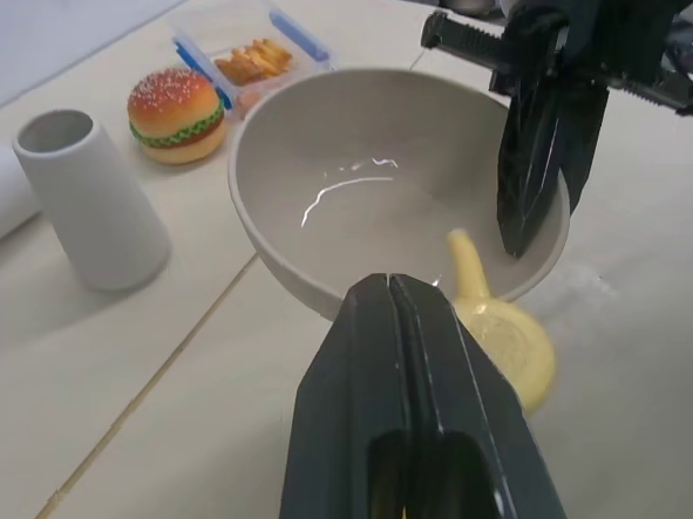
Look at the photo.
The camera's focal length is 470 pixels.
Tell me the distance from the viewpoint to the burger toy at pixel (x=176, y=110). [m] 0.395 meters
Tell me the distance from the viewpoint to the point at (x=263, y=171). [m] 0.182 meters
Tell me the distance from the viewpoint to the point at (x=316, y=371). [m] 0.069 meters
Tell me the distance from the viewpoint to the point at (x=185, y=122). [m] 0.402 meters
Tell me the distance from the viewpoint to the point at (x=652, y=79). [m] 0.152 meters
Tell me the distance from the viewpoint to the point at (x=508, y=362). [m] 0.110 meters
